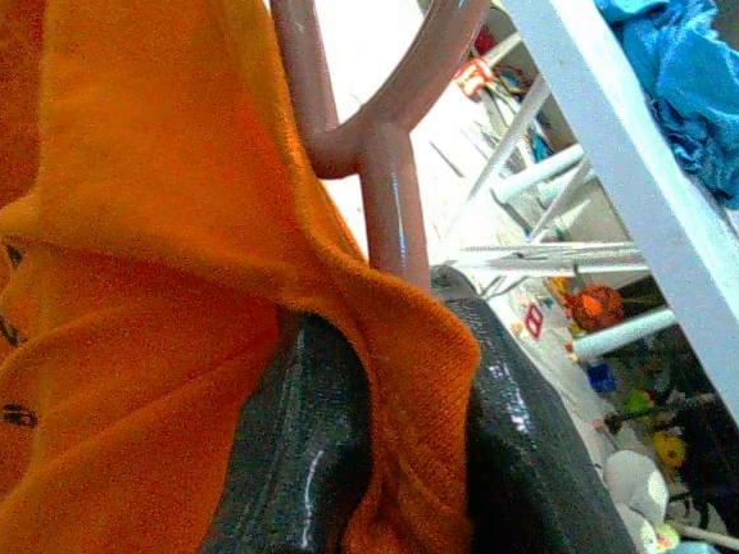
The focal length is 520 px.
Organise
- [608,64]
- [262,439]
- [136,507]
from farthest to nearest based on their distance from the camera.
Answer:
1. [608,64]
2. [136,507]
3. [262,439]

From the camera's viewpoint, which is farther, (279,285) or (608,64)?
(608,64)

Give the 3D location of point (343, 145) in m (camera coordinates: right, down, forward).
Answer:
(-0.004, -0.018, 0.070)

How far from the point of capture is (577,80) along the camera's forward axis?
495mm

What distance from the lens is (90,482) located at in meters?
0.092

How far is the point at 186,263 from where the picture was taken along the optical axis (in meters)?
0.086

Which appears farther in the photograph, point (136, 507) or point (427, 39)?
point (136, 507)

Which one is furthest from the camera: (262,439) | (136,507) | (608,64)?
(608,64)

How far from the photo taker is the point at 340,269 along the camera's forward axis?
63 millimetres

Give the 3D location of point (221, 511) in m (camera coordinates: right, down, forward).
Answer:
(-0.016, 0.025, 0.055)

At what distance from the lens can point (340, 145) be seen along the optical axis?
2.75 inches

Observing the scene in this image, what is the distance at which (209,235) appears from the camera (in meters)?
0.085

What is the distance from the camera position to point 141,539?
0.302 feet

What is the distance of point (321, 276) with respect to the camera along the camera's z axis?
2.71 inches

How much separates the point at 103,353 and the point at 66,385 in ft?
0.042

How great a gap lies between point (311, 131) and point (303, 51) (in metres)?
0.015

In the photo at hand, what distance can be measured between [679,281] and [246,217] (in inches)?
18.84

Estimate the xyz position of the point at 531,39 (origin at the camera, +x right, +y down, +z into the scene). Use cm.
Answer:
(15.9, -23.4, 51.5)

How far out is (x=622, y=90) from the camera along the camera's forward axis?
21.34 inches

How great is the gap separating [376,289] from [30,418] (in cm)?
11.6

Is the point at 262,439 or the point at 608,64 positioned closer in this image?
the point at 262,439

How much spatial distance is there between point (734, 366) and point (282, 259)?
0.496m
